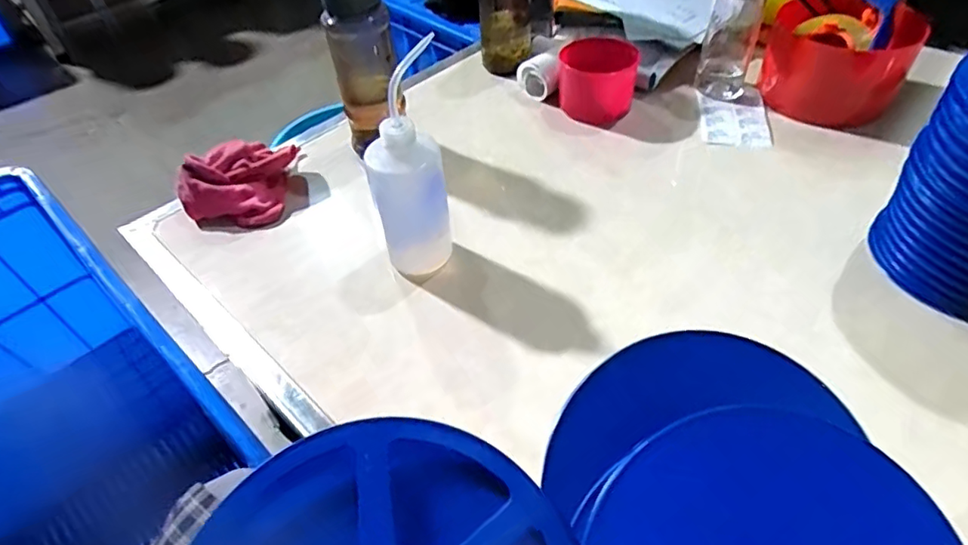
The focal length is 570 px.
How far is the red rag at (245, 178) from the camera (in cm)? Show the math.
Edge pixels: (176, 185), (288, 185)
True size ≈ 13.9 cm
Size in the image = 288 - 176 = 112 px
Distance from the camera = focal length * true size / size in the image = 570 * 13.9 / 112 = 70.7 cm
